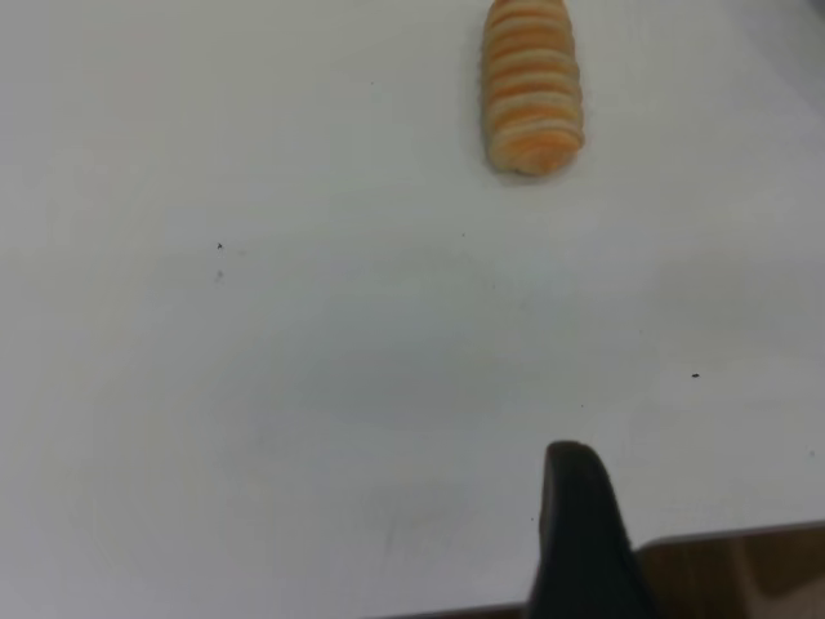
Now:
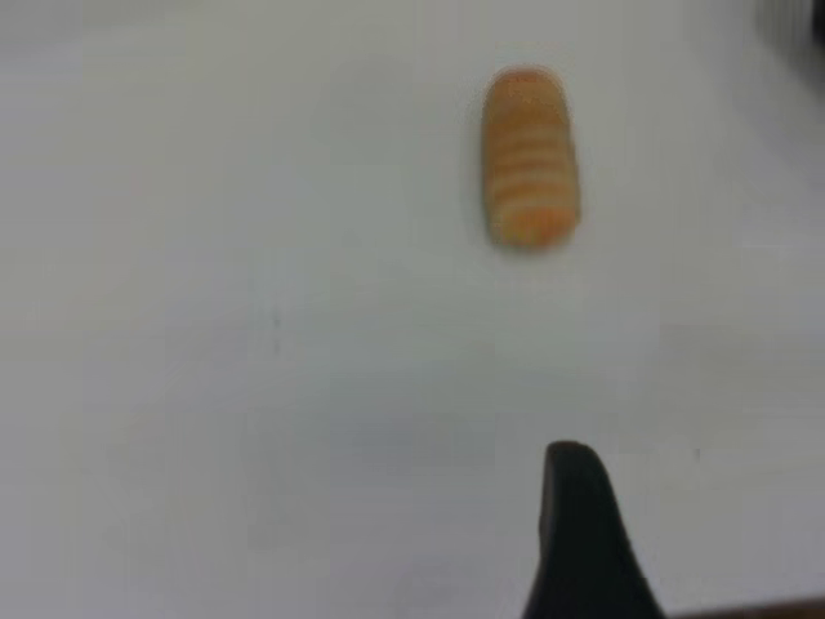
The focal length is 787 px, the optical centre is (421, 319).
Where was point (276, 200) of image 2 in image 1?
[266, 124]
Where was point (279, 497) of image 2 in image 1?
[273, 428]
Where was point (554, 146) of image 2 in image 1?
[558, 67]
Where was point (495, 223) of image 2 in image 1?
[495, 149]
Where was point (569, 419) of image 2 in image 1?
[567, 351]
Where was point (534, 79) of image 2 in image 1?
out of view
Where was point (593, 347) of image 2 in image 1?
[593, 278]
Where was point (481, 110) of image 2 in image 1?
[481, 29]
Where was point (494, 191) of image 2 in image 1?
[494, 115]
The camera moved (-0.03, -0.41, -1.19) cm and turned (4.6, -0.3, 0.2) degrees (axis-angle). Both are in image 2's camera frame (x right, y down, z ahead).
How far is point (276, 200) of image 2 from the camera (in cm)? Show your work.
Same point in image 1: (266, 124)
Lens distortion: small
Corrected for the turn = (266, 124) rotated by (-4.6, 0.3, -0.2) degrees = (272, 191)
Disparity in y = 191 - 200 = -9 px, too small to triangulate
Depth by eye ≈ 56.5 cm
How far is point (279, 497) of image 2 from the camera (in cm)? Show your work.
Same point in image 1: (273, 428)
Lens distortion: small
Corrected for the turn = (273, 428) rotated by (-4.6, 0.3, -0.2) degrees = (276, 494)
Disparity in x = 276 - 279 = -3 px, too small to triangulate
Depth by eye ≈ 45.6 cm
